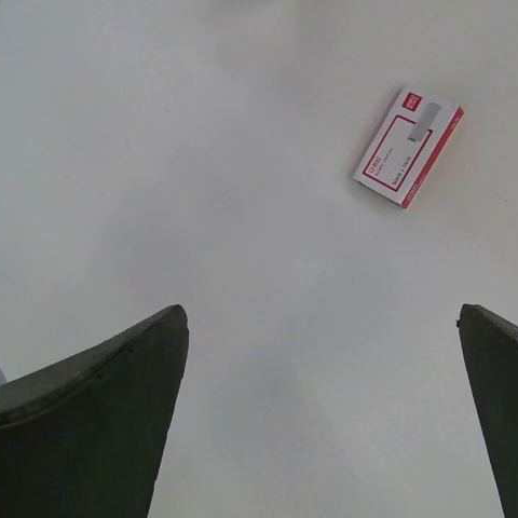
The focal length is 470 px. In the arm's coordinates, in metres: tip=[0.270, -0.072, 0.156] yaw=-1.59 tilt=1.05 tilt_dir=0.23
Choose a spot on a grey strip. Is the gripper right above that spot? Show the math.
Grey strip: at (416, 135)
Spot straight below the gripper: (420, 317)
Error right in the picture ~ 0.001 m
Error up in the picture ~ 0.112 m
Picture right, in the arm's axes = (cos(yaw), sin(yaw)) = (cos(-1.59), sin(-1.59)) = (-0.019, -1.000)
Picture up, in the arm's axes = (-sin(yaw), cos(yaw)) = (1.000, -0.019)
Move = error right * picture right + error up * picture up = 0.001 * (-0.019, -1.000) + 0.112 * (1.000, -0.019) = (0.112, -0.003) m
Target = tip + move = (0.270, -0.072) + (0.112, -0.003) = (0.382, -0.075) m
Length of the move = sqrt(0.112**2 + (-0.003)**2) = 0.112 m
Lined up (within 0.02 m)? 0.112 >= 0.02, so no
